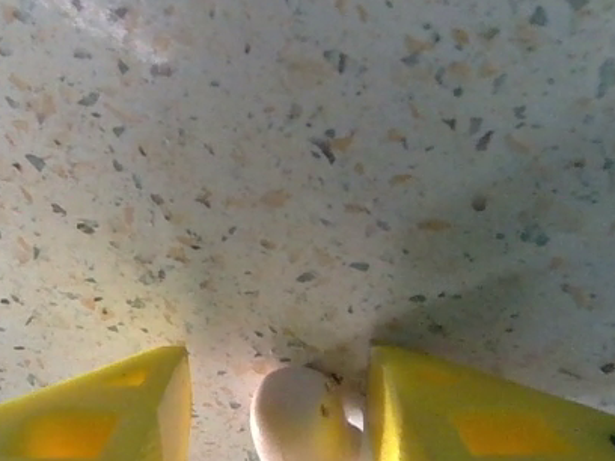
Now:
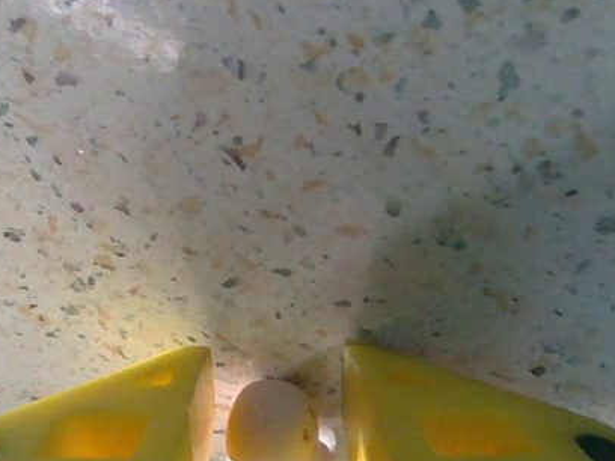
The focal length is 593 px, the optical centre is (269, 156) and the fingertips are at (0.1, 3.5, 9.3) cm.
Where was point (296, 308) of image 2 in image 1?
[369, 302]
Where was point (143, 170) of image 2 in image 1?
[230, 162]
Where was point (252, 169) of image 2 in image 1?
[341, 162]
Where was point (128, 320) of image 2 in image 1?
[196, 314]
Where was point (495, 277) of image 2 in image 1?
[574, 273]
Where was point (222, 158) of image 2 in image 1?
[312, 151]
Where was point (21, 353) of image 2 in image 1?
[80, 347]
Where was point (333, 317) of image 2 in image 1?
[406, 311]
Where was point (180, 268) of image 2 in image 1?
[255, 262]
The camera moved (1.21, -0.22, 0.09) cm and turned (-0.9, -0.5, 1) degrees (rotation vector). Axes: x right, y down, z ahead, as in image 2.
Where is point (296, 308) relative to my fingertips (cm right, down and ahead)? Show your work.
Match in image 1: (369, 302)
Lens distortion: small
With the camera's turn undone = (369, 302) rotated by (0.9, 0.5, -1) degrees = (376, 291)
Disparity in x = 376 − 296 = 80 px
Pixels from centre = 376 − 269 = 107 px
Depth = (focal length × move right − pixels from centre × move ahead) ÷ disparity = (593 × 1.21 − 107 × 0.09) ÷ 80 = (717.53 − 9.63) ÷ 80 = 707.9 ÷ 80 = 8.8 cm
Right of the camera = (x − centre x) × depth ÷ focal length = (296 − 269) × 8.8 ÷ 593 = 0.4 cm
Down from the camera = (y − centre y) × depth ÷ focal length = (308 − 156) × 8.8 ÷ 593 = 2.3 cm
From the fingertips = (right, down, depth) − fingertips = (0.4, 2.3, 8.8) − (0.1, 3.5, 9.3) = (0.3, -1.2, -0.5) cm
Is that point where the fingertips would close? maybe
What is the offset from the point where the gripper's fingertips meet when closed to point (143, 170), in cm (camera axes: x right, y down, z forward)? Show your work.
Match in image 1: (230, 162)
Lens distortion: small
With the camera's turn undone = (230, 162) rotated by (0.9, 0.5, -1) degrees = (235, 153)
Disparity in x = 235 − 143 = 92 px
Pixels from centre = 235 − 269 = -34 px
Depth = (focal length × move right − pixels from centre × move ahead) ÷ disparity = (593 × 1.21 − (-34) × 0.09) ÷ 92 = (717.53 − (-3.06)) ÷ 92 = 720.59 ÷ 92 = 7.8 cm
Right of the camera = (x − centre x) × depth ÷ focal length = (143 − 269) × 7.8 ÷ 593 = -1.7 cm
Down from the camera = (y − centre y) × depth ÷ focal length = (170 − 156) × 7.8 ÷ 593 = 0.2 cm
From the fingertips = (right, down, depth) − fingertips = (-1.7, 0.2, 7.8) − (0.1, 3.5, 9.3) = (-1.8, -3.3, -1.5) cm
Is that point where the fingertips would close? no
